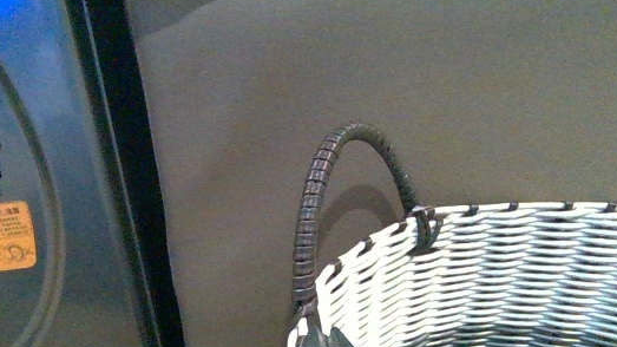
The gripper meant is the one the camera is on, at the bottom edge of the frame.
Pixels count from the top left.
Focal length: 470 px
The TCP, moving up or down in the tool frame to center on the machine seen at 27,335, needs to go 20.4 cm down.
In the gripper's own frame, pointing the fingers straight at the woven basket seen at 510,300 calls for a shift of 18.1 cm right and 16.5 cm down.
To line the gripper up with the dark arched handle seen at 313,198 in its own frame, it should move 1.1 cm right and 3.0 cm down.
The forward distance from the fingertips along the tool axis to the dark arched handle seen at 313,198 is 13.0 cm.
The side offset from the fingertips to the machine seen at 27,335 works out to 21.8 cm left.
